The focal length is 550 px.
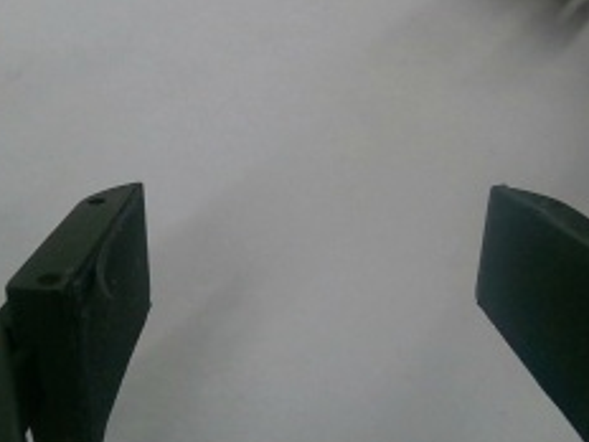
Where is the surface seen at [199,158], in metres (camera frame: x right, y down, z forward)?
(-0.032, -0.021, 0.183)

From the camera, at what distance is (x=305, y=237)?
0.603ft

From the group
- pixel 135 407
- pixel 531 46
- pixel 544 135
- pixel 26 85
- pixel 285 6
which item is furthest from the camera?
pixel 531 46

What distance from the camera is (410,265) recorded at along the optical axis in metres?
0.194

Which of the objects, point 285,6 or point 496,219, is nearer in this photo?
point 496,219

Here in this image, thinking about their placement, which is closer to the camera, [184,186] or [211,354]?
[211,354]

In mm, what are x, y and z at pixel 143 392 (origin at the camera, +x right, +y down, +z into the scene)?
(-40, 45, 142)

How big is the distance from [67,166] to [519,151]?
7.33 inches

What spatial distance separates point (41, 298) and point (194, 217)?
104mm

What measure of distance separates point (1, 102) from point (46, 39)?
0.031 meters

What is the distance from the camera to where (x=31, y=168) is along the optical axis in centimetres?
15.9

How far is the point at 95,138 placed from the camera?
0.564ft

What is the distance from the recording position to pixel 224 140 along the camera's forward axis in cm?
19.0

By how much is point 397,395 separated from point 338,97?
0.115m

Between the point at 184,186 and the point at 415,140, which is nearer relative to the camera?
the point at 184,186

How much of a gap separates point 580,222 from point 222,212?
0.110 meters

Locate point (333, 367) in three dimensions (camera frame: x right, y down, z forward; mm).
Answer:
(11, 44, 166)

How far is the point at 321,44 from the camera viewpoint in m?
0.232

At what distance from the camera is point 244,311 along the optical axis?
164 mm

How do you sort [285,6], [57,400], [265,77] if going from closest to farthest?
[57,400]
[265,77]
[285,6]

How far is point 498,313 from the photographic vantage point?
0.359ft

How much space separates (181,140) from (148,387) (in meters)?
0.081

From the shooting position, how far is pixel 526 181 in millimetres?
238
